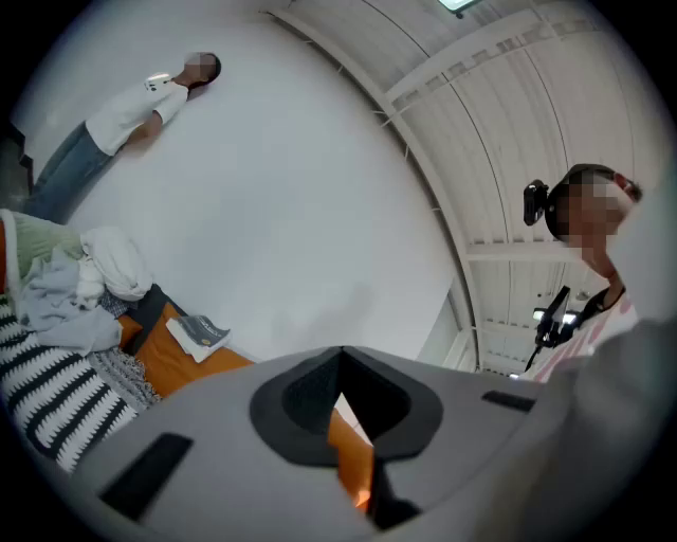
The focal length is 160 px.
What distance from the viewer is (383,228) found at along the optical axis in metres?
1.19

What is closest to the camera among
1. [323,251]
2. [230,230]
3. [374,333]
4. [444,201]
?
[230,230]

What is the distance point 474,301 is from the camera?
2.42 meters

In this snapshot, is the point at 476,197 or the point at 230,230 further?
the point at 476,197

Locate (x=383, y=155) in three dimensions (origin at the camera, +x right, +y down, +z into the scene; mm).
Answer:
(373, -991, 1178)

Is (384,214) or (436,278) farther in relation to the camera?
(436,278)

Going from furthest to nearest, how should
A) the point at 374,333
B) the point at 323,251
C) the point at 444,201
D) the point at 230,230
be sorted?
the point at 444,201, the point at 374,333, the point at 323,251, the point at 230,230

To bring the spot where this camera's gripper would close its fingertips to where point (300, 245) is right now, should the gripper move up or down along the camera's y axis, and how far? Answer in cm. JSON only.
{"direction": "up", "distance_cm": 18.7}

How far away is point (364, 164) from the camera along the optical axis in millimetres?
1064

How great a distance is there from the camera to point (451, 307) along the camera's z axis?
9.178 feet

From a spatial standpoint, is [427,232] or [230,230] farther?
[427,232]

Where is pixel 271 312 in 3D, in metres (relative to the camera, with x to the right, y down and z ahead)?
(-0.349, 0.218, 0.758)

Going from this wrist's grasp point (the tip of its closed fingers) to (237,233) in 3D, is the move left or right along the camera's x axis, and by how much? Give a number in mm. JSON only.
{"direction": "left", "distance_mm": 485}

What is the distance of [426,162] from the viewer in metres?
1.23

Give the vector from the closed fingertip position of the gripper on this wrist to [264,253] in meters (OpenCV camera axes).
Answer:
(-0.375, -0.134, 0.625)

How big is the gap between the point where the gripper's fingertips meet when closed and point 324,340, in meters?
0.91

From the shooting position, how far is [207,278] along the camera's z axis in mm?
593

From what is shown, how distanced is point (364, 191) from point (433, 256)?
3.787 ft

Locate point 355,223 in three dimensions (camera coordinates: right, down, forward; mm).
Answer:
(105, -307, 1035)

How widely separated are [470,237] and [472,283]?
86.6 cm

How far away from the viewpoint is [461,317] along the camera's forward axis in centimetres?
295.0

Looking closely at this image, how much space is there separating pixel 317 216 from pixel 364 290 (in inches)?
22.89

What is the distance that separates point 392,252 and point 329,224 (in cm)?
60.6

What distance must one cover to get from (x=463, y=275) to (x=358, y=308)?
228.6 cm

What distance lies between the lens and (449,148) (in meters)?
1.11

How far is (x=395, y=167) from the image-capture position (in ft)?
4.14

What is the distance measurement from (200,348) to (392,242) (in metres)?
1.32
